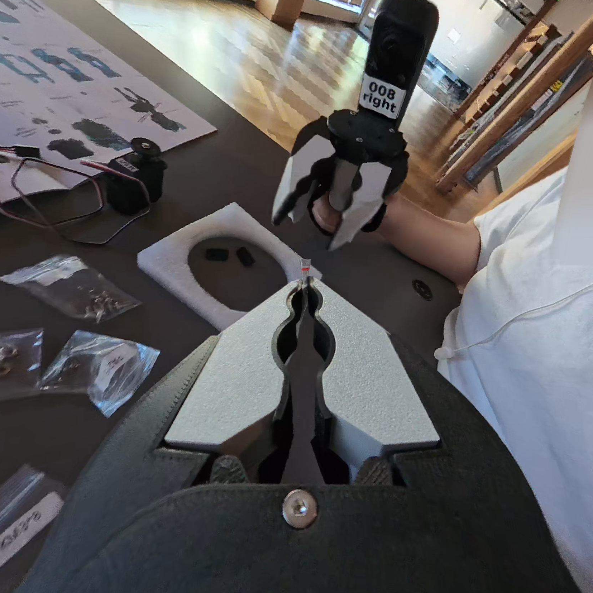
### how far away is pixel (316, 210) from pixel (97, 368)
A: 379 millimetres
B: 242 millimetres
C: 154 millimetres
B

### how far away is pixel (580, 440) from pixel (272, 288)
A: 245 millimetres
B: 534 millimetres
A

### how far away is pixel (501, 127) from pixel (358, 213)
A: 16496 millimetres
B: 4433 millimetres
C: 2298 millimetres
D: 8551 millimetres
B

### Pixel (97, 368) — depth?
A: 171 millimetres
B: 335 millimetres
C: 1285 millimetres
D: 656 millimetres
A

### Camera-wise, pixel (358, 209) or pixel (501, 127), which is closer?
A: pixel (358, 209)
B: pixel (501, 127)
A

